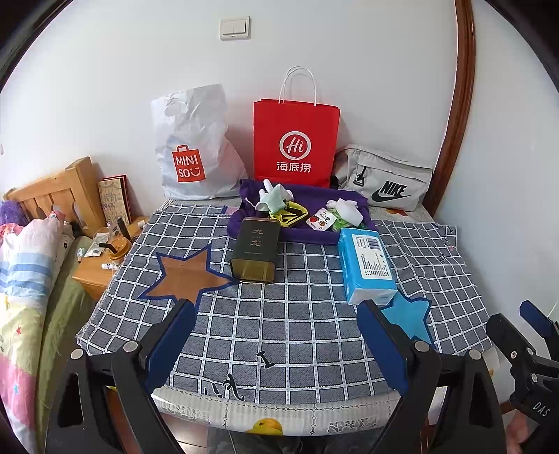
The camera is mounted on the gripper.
**Tell me which of the surface at (267, 154) and the surface at (353, 336) sits nearer to the lens.**
The surface at (353, 336).

**Camera-to-surface at (373, 379) range? Measure in inches.**
10.2 inches.

**Tell me how far into the scene the surface at (188, 308) sits, measured from the camera. Measure in inches.**
4.0 inches.

**Estimate how far from the lens the surface at (357, 177) is. Measure in inches.**
23.2 inches.

**How far back from the lens is the surface at (157, 146)? Measure in inches.**
19.0 inches.

**Estimate how far from the lens the surface at (249, 175) is. Measure in inches.**
27.1 inches.

